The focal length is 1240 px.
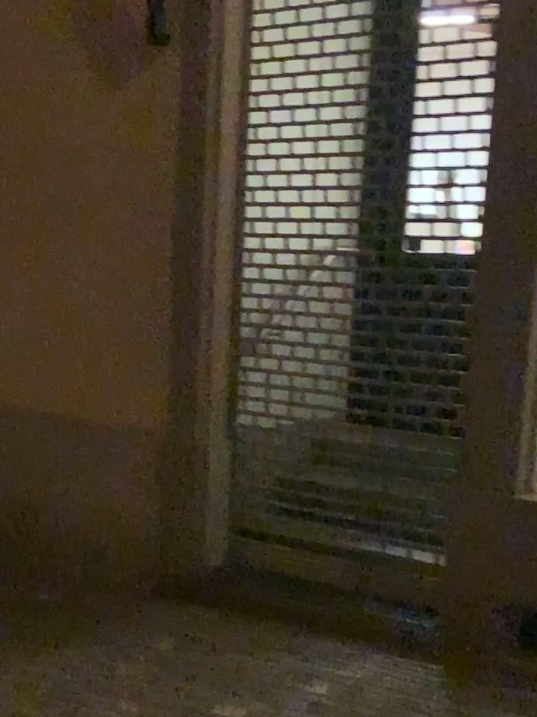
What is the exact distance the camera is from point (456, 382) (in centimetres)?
462

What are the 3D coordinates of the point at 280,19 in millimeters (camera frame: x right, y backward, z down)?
(42, -5048, -1330)

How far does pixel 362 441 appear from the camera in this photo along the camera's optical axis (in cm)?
493

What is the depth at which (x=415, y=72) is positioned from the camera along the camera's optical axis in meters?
4.70

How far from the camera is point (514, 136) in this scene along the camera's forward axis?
4288mm

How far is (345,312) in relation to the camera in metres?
4.95

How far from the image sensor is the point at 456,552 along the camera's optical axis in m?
4.41

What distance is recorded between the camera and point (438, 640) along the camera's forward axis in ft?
15.0

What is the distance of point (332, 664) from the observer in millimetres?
4389

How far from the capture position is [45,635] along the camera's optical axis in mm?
4666
